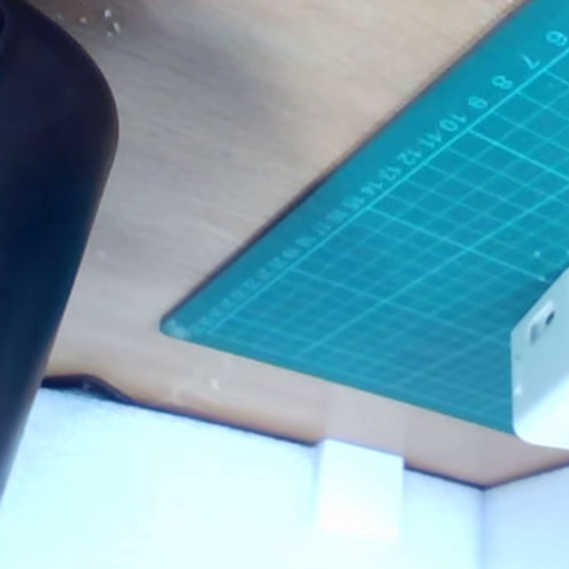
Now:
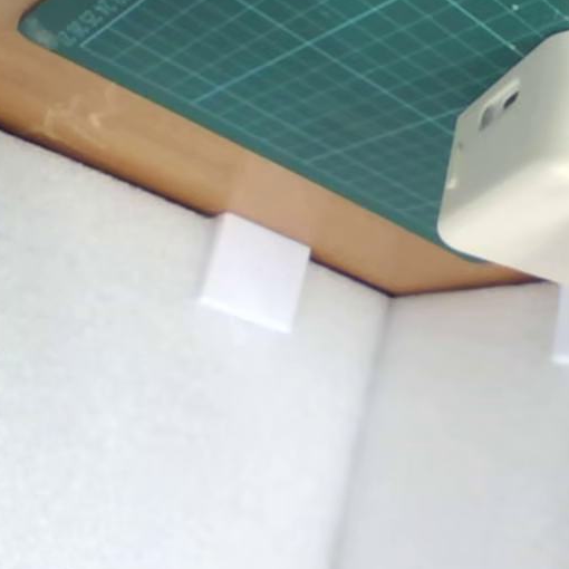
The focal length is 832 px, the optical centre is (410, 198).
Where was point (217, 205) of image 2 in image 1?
[316, 435]
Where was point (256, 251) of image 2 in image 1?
[357, 468]
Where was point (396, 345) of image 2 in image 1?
[496, 533]
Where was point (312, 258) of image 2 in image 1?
[406, 466]
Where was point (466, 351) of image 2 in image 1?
[562, 530]
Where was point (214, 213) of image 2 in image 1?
[315, 442]
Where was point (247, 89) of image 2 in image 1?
[339, 340]
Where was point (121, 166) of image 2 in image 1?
[235, 416]
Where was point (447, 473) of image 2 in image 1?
out of view
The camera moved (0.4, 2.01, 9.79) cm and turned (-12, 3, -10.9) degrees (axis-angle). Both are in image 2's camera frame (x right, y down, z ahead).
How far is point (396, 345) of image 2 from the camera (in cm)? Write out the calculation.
In image 1: (496, 533)
Lens distortion: small
Corrected for the turn = (496, 533) rotated by (12, -3, 10.9) degrees = (404, 349)
Disparity in x = 404 - 396 = 8 px, too small to triangulate
Estimated depth ≈ 63.4 cm
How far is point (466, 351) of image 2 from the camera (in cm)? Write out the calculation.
In image 1: (562, 530)
Lens distortion: small
Corrected for the turn = (562, 530) rotated by (12, -3, 10.9) degrees = (465, 357)
Disparity in y = 357 - 351 = 6 px, too small to triangulate
Estimated depth ≈ 58.2 cm
